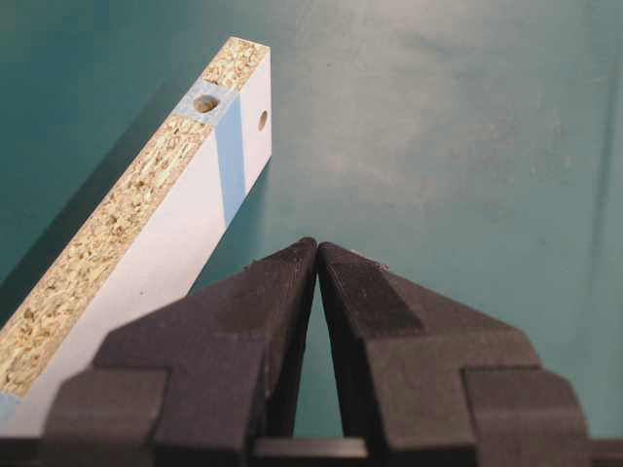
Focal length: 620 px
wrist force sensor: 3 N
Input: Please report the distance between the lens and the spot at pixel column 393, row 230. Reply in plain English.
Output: Looks like 21.7 centimeters.
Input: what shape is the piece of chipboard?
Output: it's a long, straight bar with a rectangular end.
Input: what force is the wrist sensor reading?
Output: 3 N
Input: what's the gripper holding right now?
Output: nothing
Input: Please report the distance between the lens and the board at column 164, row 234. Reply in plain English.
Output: The board at column 164, row 234 sits about 16.8 centimeters away.
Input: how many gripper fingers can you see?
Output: two
